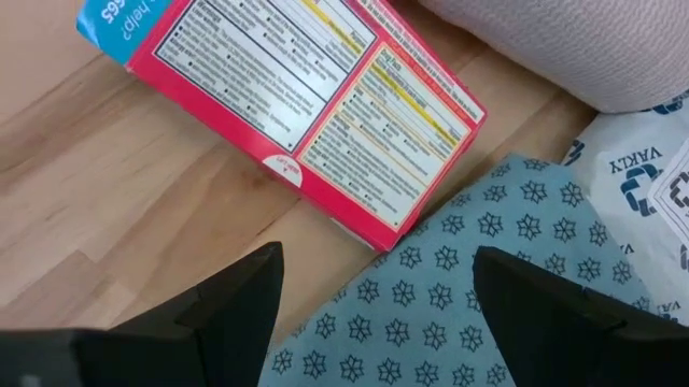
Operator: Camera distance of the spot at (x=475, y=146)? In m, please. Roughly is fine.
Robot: around 0.18 m
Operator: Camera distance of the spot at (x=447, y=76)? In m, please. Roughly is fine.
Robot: around 0.14 m
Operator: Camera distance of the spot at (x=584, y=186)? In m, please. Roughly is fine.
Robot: around 0.17 m
